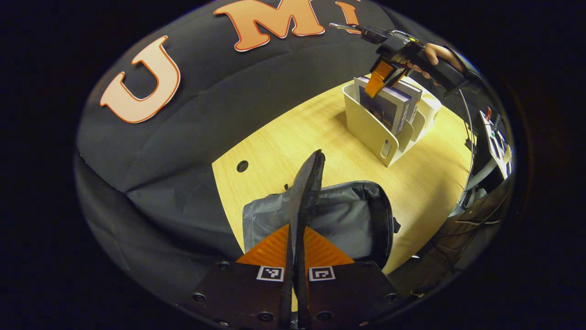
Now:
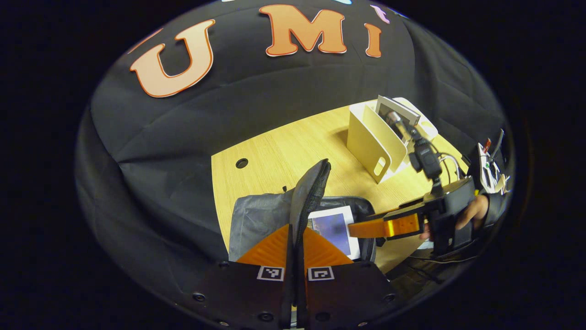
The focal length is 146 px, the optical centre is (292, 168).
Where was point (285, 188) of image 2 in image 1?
[287, 186]
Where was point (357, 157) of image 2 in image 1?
[360, 140]
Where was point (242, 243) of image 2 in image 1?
hidden
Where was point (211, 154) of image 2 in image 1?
[211, 162]
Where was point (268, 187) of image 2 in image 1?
[272, 186]
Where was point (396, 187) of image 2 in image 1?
[407, 168]
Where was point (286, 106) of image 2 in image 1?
[274, 97]
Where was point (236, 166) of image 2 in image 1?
[238, 170]
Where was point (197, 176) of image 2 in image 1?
[204, 185]
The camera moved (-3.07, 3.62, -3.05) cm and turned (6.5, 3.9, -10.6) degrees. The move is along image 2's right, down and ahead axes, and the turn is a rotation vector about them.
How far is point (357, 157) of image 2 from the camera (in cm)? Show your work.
Same point in image 1: (360, 140)
Lens distortion: too large to triangulate
Depth ≈ 53.3 cm
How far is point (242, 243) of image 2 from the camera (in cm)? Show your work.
Same point in image 1: hidden, so can't triangulate
Depth ≈ 34.1 cm
